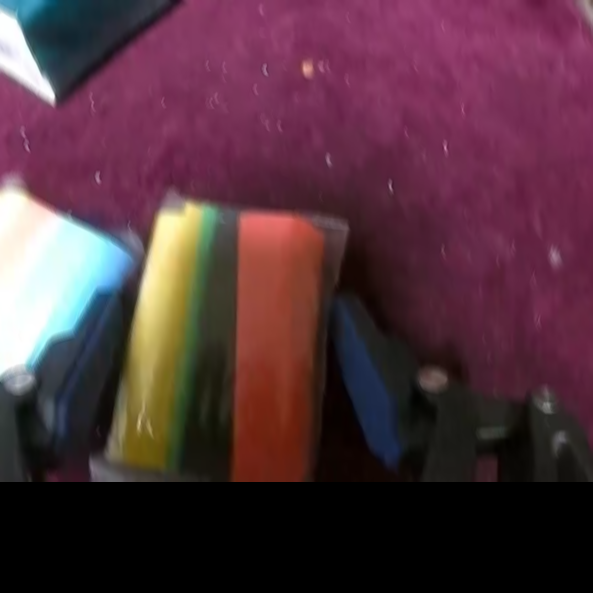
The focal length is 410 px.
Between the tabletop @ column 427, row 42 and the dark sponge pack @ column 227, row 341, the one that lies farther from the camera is the tabletop.
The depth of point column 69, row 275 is 4.2 in.
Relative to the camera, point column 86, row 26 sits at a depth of 5.9 in.
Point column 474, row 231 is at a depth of 6.2 in.
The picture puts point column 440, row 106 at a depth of 7.2 in.
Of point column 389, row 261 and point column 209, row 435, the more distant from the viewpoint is point column 389, row 261.
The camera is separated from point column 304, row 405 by 3.8 in.
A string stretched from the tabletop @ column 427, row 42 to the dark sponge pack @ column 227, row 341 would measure 7.5 in.
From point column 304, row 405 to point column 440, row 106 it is 5.9 in.
